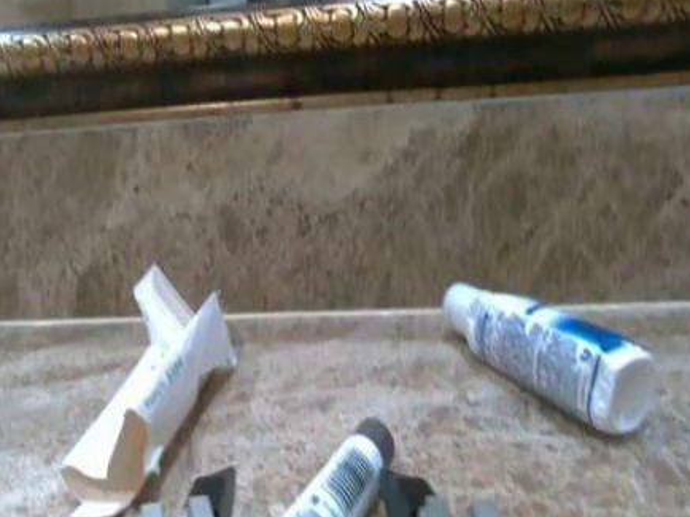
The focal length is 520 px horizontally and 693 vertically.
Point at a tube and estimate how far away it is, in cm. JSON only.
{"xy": [576, 363], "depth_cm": 26.4}
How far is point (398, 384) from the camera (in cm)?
32.5
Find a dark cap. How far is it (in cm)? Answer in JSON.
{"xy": [371, 427], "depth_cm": 24.5}
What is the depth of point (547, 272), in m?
0.405
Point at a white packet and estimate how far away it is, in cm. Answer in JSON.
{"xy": [116, 454], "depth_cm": 22.9}
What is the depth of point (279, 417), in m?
0.303
